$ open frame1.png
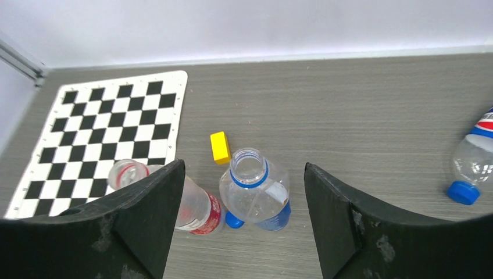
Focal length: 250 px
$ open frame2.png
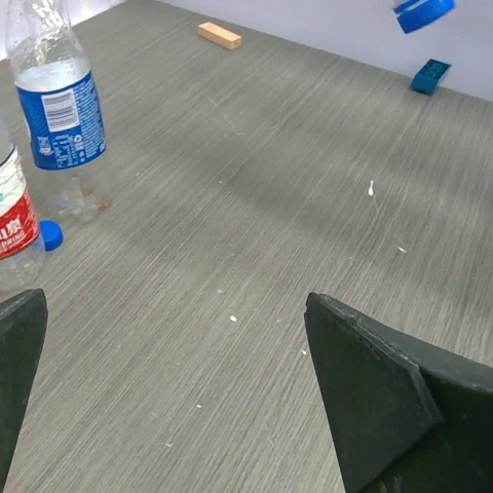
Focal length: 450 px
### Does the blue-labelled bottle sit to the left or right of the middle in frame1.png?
right

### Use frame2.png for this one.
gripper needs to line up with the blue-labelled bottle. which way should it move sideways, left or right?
left

